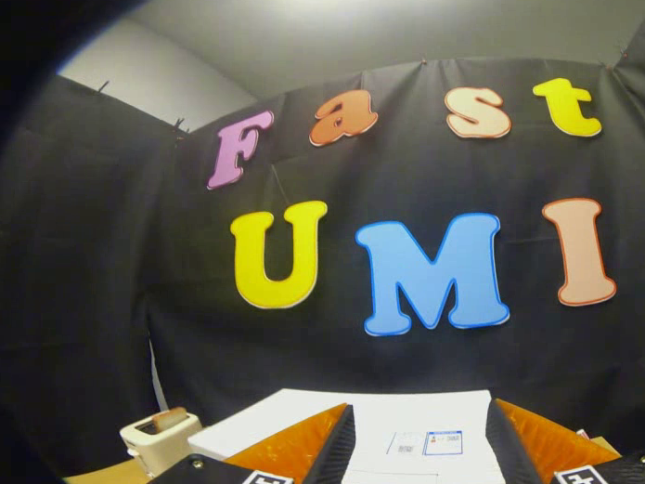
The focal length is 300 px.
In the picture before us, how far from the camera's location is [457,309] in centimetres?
57.8

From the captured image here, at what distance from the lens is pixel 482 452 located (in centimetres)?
20.4

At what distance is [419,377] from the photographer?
1.903 feet

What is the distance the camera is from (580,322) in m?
0.443

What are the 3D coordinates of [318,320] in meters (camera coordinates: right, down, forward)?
(-0.015, 0.217, 0.722)

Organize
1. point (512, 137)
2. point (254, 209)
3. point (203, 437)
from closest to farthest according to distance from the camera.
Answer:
point (203, 437) → point (512, 137) → point (254, 209)

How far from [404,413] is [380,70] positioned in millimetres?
1095

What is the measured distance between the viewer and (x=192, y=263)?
38.02 inches

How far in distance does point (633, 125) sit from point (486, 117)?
1.448ft

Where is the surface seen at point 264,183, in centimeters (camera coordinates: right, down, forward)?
(-18.5, -20.6, 91.7)

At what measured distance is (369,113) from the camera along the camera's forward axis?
82.4 centimetres

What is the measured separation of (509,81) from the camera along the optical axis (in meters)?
0.668

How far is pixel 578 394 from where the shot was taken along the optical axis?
0.396 meters

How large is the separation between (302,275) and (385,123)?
0.521m

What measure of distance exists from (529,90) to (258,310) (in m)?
1.052

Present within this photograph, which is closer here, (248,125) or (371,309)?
(371,309)

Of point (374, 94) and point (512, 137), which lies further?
point (374, 94)
